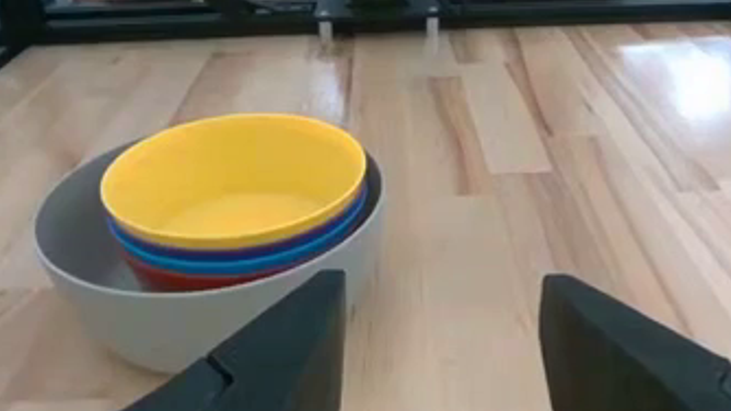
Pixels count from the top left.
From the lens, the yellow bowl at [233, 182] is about 363 mm away.
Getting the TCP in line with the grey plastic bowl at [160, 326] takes 99 mm to the left and 94 mm down.
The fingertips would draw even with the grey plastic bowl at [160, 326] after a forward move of 139 mm.
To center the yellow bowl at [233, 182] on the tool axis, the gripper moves 91 mm to the left and 75 mm down.
